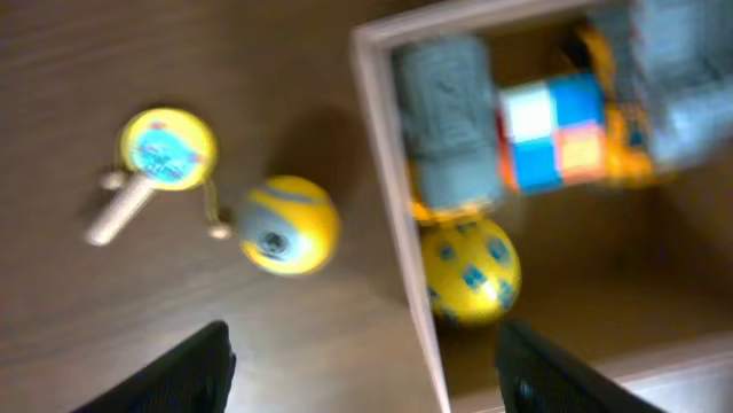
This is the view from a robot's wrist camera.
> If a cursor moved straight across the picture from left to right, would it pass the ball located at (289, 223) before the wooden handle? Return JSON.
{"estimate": "no"}
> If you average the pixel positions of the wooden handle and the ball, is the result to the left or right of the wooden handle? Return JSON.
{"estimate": "right"}
